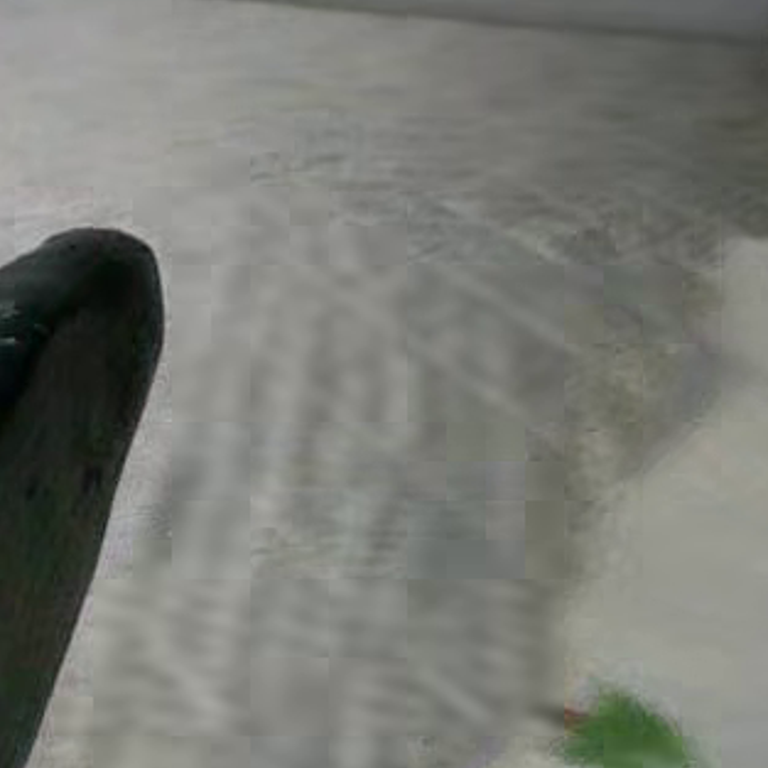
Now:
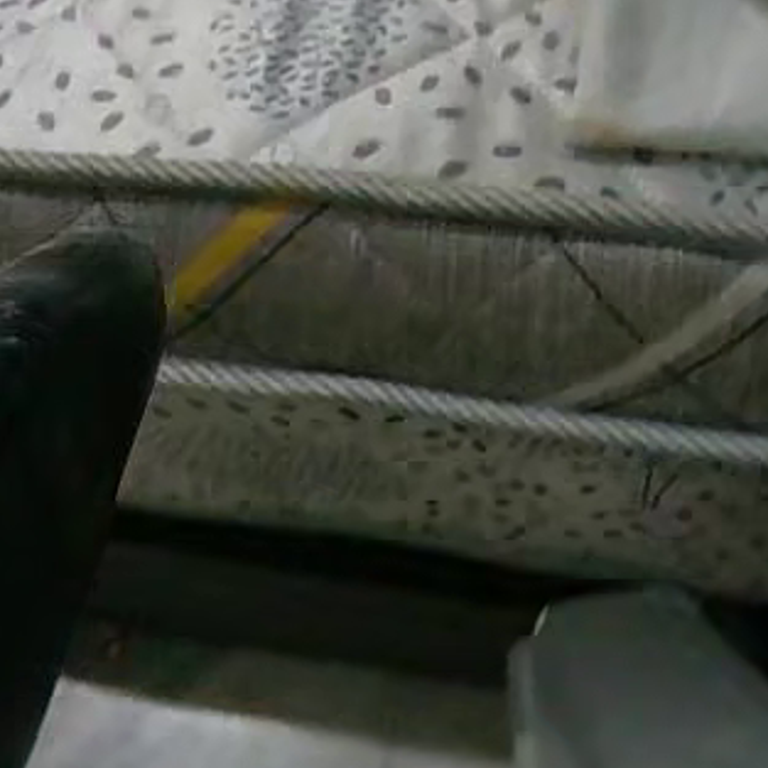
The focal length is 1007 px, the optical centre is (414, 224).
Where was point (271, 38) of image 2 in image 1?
out of view
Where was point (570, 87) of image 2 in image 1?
out of view
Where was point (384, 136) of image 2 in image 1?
out of view
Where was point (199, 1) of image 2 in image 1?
out of view
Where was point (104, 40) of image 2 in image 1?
out of view
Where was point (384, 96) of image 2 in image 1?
out of view
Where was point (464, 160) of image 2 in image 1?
out of view
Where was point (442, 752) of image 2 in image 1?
out of view
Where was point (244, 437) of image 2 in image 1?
out of view
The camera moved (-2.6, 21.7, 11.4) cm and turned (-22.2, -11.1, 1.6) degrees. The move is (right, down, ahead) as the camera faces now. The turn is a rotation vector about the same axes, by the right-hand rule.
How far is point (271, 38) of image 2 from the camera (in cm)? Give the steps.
In image 1: out of view, so can't triangulate
Depth by eye ≈ 32.8 cm
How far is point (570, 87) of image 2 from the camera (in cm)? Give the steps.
In image 1: out of view, so can't triangulate
Depth by eye ≈ 30.4 cm
